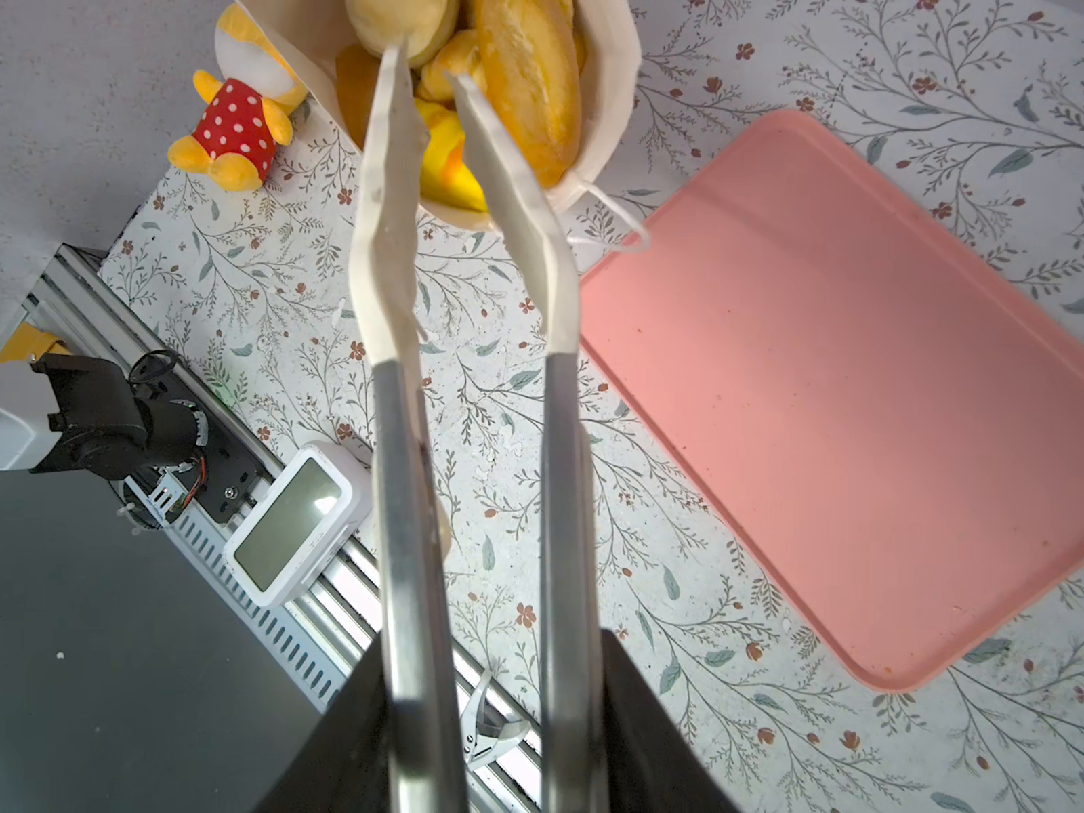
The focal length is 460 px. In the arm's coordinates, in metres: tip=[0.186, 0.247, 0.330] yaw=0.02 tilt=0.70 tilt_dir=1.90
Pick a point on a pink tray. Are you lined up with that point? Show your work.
Pink tray: at (910, 442)
Spot straight below the gripper: (492, 655)
Offset right in the image ≈ 0.251 m
Offset up in the image ≈ 0.063 m
Image right, in the arm's axes = (cos(yaw), sin(yaw)) = (cos(0.02), sin(0.02)) = (1.000, 0.020)
Image up, in the arm's axes = (-sin(yaw), cos(yaw)) = (-0.020, 1.000)
Move = offset right * image right + offset up * image up = 0.251 * (1.000, 0.020) + 0.063 * (-0.020, 1.000) = (0.250, 0.068) m
New position = tip + move = (0.186, 0.247) + (0.250, 0.068) = (0.436, 0.315) m
Distance to move = sqrt(0.250^2 + 0.068^2) = 0.259 m
Lined up (within 0.02 m)? 0.259 >= 0.02, so no
